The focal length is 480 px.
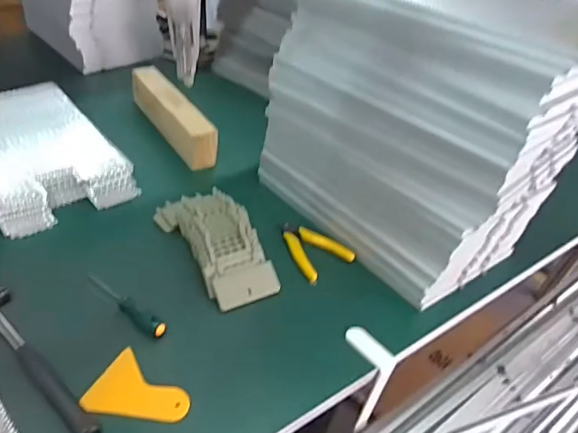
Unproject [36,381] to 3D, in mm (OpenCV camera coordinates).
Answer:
(-264, 173, 456)

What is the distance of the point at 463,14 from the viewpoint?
0.60 meters

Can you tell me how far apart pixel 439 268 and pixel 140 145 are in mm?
565

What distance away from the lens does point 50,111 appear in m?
0.82

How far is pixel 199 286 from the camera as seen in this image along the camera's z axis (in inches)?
23.57

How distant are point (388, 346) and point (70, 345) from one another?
1.202ft

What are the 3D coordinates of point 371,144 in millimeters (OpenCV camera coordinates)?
(99, -88, 640)

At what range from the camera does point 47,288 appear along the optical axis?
562 millimetres

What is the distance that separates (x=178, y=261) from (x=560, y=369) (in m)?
0.59

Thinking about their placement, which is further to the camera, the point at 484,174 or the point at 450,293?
the point at 450,293

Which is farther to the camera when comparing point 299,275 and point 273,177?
point 273,177

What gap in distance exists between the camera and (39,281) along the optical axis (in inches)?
22.39

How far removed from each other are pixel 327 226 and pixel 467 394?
30.1 centimetres

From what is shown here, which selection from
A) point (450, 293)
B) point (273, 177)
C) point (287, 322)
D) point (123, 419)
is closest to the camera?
point (123, 419)

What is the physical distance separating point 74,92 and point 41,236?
19.55 inches

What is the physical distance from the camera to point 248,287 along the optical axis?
0.60m

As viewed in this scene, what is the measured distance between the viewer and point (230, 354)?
1.840 ft

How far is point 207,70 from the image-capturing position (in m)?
1.13

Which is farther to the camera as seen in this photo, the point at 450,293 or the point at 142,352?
the point at 450,293

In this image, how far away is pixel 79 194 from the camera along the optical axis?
28.13 inches

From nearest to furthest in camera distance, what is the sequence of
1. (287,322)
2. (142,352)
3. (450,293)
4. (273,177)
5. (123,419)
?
1. (123,419)
2. (142,352)
3. (287,322)
4. (450,293)
5. (273,177)

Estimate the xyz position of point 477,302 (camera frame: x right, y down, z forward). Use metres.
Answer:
(0.248, 0.119, 0.687)

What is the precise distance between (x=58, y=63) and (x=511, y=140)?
102.0 centimetres
